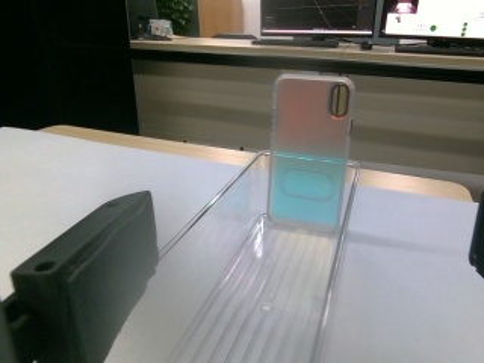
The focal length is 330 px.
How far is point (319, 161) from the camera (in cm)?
31.5
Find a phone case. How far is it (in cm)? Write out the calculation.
Location: (312, 97)
Endpoints: (306, 225), (315, 76)
Size in pixels = sqrt((315 - 306)^2 + (225 - 76)^2) = 149 px
Real size ≈ 14.5 cm
Distance = focal length * real size / size in pixels = 330 * 14.5 / 149 = 32.1 cm
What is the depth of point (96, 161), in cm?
47.4
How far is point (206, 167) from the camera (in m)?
0.461
